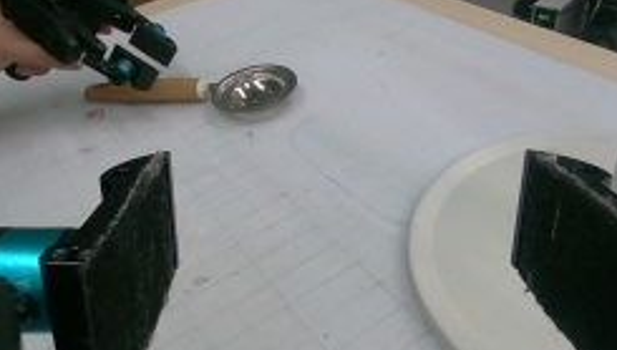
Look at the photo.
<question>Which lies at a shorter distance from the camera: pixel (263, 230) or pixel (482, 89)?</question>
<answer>Pixel (263, 230).</answer>
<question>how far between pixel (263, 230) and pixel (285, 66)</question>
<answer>8.4 inches.</answer>
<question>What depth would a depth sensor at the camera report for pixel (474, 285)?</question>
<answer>10.9 inches.</answer>
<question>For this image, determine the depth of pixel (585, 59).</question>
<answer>18.4 inches.</answer>
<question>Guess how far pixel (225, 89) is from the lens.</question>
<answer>18.3 inches.</answer>
